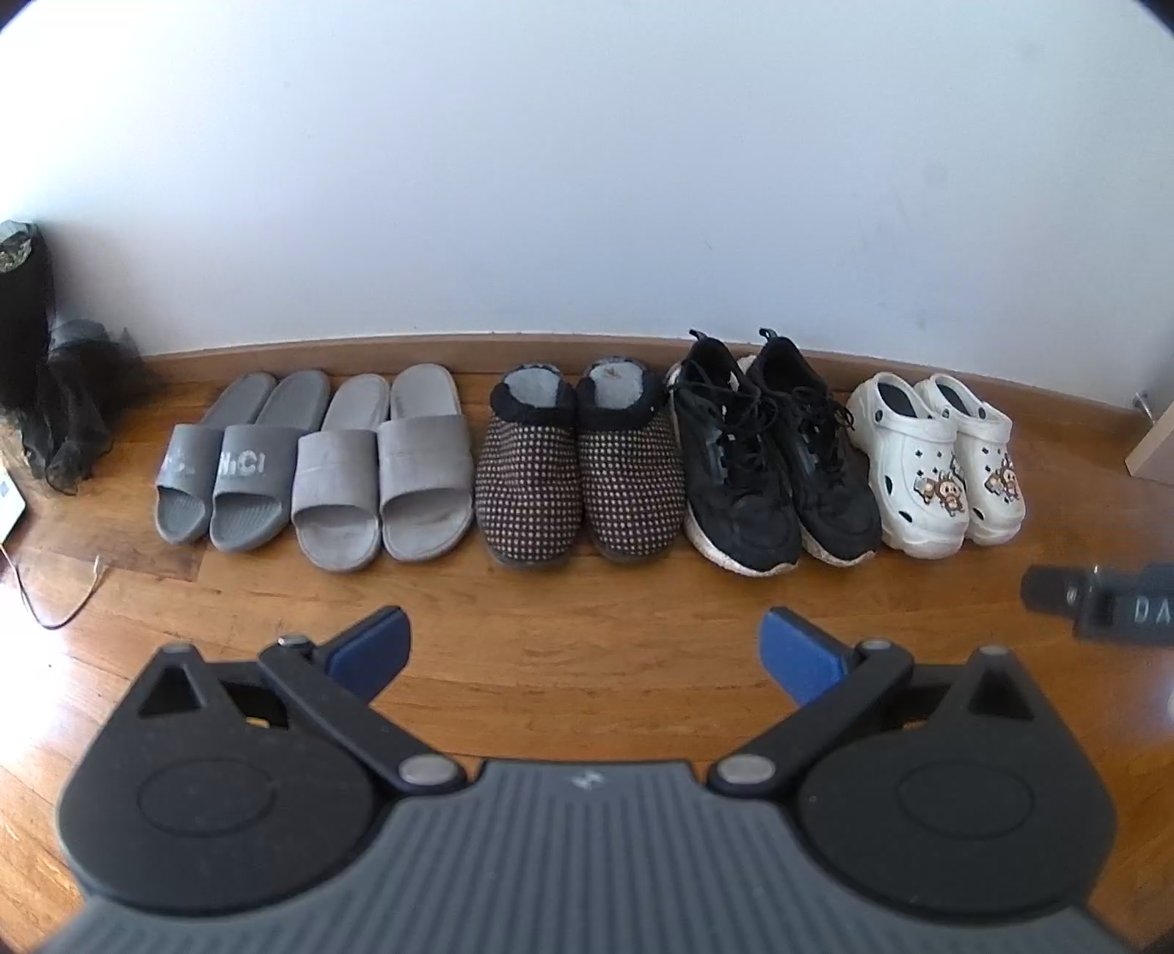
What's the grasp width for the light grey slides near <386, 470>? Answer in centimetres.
Something like 9 centimetres.
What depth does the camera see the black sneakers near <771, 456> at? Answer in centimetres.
About 50 centimetres from the camera.
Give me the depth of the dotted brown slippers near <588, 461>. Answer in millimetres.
The depth is 479 millimetres.
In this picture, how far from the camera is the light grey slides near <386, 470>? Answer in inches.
About 19 inches from the camera.
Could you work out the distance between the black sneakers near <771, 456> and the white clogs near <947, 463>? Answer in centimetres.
Around 19 centimetres, point to point.
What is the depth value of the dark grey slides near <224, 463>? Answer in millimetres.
456 millimetres, roughly.
